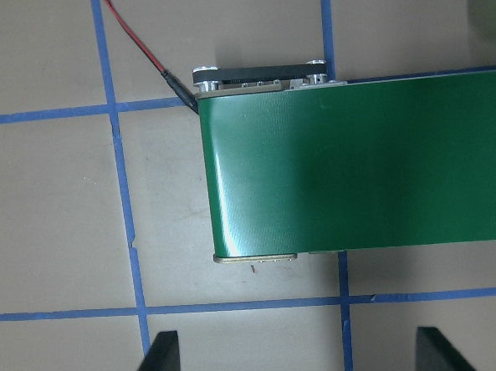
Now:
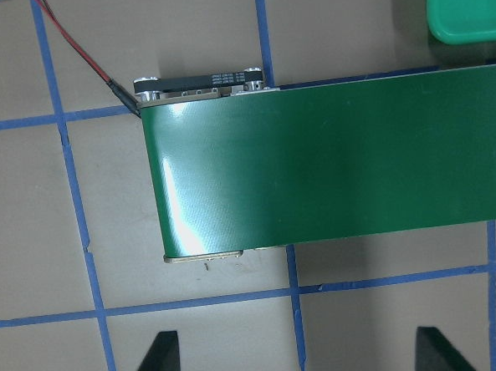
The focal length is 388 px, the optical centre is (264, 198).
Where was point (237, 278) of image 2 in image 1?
[284, 283]
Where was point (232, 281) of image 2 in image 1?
[279, 285]
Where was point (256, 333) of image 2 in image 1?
[301, 342]
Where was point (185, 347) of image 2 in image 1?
[226, 350]
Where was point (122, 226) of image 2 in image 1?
[168, 223]
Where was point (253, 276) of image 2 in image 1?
[301, 281]
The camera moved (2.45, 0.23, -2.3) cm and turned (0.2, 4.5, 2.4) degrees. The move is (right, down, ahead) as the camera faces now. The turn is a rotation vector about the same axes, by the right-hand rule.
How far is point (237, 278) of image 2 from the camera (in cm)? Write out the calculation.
In image 1: (284, 283)
Lens distortion: small
With the camera's turn undone = (284, 283) rotated by (-0.2, -4.5, -2.4) degrees = (257, 284)
Disparity in x = 257 - 237 = 20 px
Pixels from centre = 257 - 264 = -7 px
Depth = (focal length * move right - pixels from centre * move ahead) / disparity = (388 * 2.45 - (-7) * (-2.3)) / 20 = (950.6 - 16.1) / 20 = 934.5 / 20 = 46.7 cm
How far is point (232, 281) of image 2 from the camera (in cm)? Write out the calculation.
In image 1: (279, 285)
Lens distortion: small
With the camera's turn undone = (279, 285) rotated by (-0.2, -4.5, -2.4) degrees = (252, 286)
Disparity in x = 252 - 232 = 20 px
Pixels from centre = 252 - 264 = -12 px
Depth = (focal length * move right - pixels from centre * move ahead) / disparity = (388 * 2.45 - (-12) * (-2.3)) / 20 = (950.6 - 27.6) / 20 = 923 / 20 = 46.1 cm
